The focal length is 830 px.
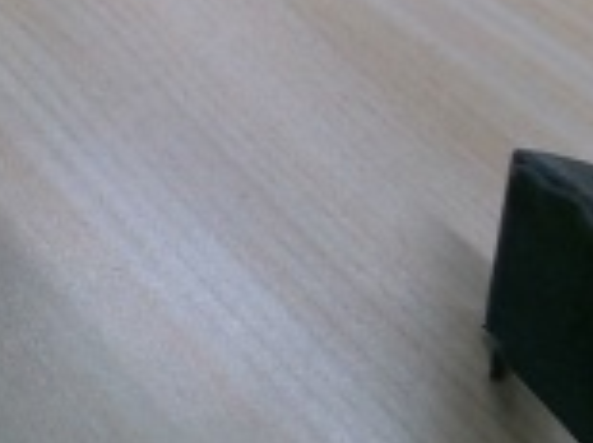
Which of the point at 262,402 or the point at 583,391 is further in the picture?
the point at 262,402

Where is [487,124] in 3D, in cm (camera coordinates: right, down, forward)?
(2.7, -1.4, 12.7)

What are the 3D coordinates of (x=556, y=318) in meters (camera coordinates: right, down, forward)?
(0.023, 0.009, 0.083)

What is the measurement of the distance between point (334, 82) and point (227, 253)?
0.032 m

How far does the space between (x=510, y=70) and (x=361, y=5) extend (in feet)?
0.078

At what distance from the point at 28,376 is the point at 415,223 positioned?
0.180 feet

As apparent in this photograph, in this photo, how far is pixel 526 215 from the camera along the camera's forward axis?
8.6 centimetres

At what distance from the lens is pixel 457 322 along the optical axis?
0.113 meters

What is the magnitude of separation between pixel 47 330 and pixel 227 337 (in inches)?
0.89

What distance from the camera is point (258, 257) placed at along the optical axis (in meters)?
0.111

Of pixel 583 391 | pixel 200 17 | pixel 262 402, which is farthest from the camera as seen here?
pixel 200 17

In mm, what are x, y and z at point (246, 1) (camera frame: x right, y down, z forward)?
(-8, -34, 129)

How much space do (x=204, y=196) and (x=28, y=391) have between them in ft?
0.114

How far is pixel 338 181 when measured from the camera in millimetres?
118

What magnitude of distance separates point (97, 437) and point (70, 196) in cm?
3.2

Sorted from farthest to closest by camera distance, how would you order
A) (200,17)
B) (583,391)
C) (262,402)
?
1. (200,17)
2. (262,402)
3. (583,391)

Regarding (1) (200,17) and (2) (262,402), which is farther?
(1) (200,17)

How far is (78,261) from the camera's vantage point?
0.107 metres

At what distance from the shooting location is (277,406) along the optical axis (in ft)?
0.341

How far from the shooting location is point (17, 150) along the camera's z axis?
11.1 centimetres

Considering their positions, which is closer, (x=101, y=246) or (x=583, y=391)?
(x=583, y=391)

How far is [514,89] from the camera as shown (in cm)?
13.0

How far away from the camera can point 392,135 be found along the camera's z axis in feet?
0.403
